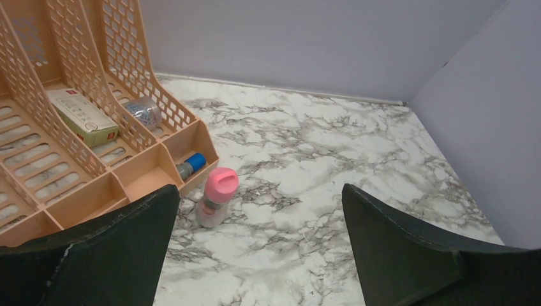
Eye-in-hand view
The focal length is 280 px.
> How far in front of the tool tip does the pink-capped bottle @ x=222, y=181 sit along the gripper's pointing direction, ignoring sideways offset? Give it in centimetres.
12.8
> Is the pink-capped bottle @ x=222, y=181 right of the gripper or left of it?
left
